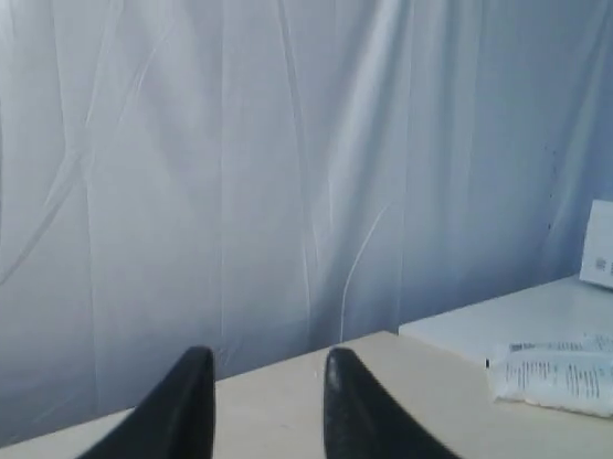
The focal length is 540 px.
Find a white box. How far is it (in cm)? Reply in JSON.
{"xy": [605, 245], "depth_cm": 135.2}
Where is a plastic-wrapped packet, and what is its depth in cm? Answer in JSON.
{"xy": [560, 376], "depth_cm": 84.0}
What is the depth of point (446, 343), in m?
1.041
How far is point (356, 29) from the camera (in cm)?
107.3
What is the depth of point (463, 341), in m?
1.043
